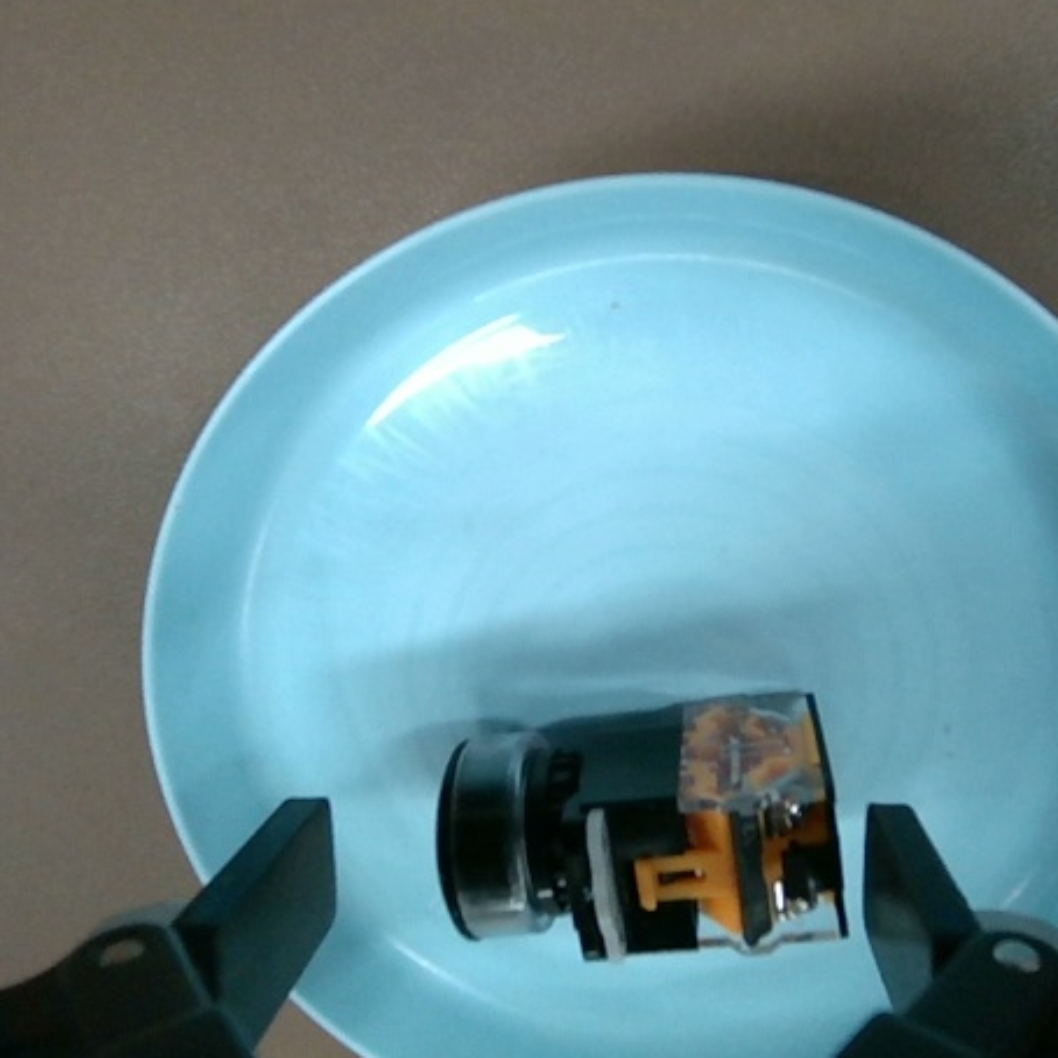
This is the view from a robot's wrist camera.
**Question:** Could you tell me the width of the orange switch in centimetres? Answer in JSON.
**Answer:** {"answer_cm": 4.2}

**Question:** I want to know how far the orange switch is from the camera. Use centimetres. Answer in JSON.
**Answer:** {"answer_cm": 14.2}

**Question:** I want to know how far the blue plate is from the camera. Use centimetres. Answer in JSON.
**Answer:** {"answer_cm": 15.7}

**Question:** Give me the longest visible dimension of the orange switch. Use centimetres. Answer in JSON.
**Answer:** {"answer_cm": 6.4}

